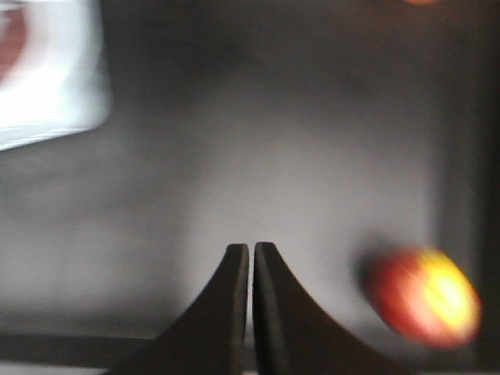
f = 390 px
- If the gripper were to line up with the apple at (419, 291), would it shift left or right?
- Should be right.
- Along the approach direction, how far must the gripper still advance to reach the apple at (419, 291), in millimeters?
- 144 mm ahead.
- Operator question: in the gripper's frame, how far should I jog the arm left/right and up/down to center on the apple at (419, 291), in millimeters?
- You'd move 131 mm to the right and 119 mm down.
